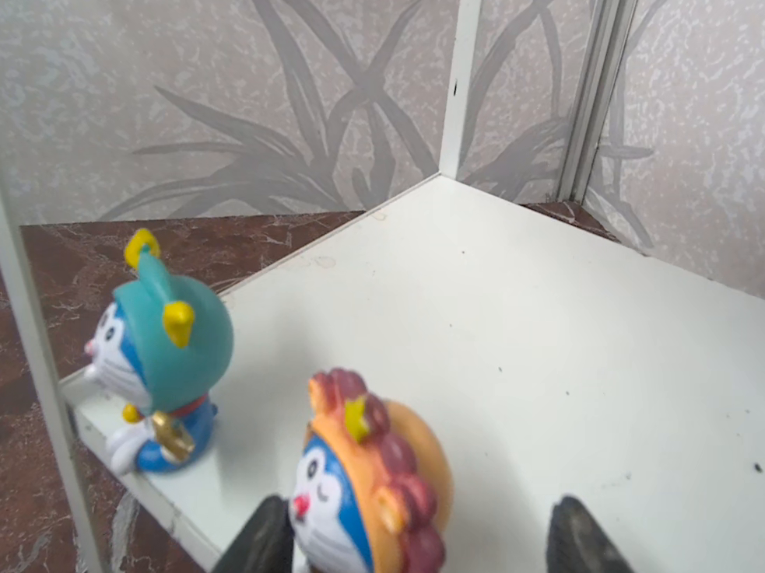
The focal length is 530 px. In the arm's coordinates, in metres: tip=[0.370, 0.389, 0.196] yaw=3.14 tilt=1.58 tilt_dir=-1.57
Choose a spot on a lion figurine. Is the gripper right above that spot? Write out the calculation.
Lion figurine: pixel (373, 500)
Spot straight below the gripper: (407, 519)
Error right in the image ≈ -0.007 m
Error up in the image ≈ -0.010 m (measured in the arm's xy plane; from this camera angle, the point appears above the landing spot)
Image right, in the arm's axes = (cos(yaw), sin(yaw)) = (cos(3.14), sin(3.14)) = (-1.000, 0.002)
Image up, in the arm's axes = (-sin(yaw), cos(yaw)) = (-0.002, -1.000)
Move = error right · image right + error up · image up = -0.007 · (-1.000, 0.002) + (-0.010) · (-0.002, -1.000) = (0.007, 0.010) m
New position = tip + move = (0.370, 0.389) + (0.007, 0.010) = (0.377, 0.399) m
Distance to move = √(0.007² + 0.010²) = 0.012 m
Lined up (within 0.02 m)? 0.012 < 0.02, so yes
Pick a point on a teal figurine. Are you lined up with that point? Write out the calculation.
Teal figurine: pixel (163, 364)
Spot straight below the gripper: (407, 519)
Error right in the image ≈ -0.050 m
Error up in the image ≈ 0.021 m
Image right, in the arm's axes = (cos(yaw), sin(yaw)) = (cos(3.14), sin(3.14)) = (-1.000, 0.002)
Image up, in the arm's axes = (-sin(yaw), cos(yaw)) = (-0.002, -1.000)
Move = error right · image right + error up · image up = -0.050 · (-1.000, 0.002) + 0.021 · (-0.002, -1.000) = (0.050, -0.021) m
New position = tip + move = (0.370, 0.389) + (0.050, -0.021) = (0.420, 0.368) m
Distance to move = √(0.050² + (-0.021)²) = 0.054 m
Lined up (within 0.02 m)? 0.054 ≥ 0.02, so no
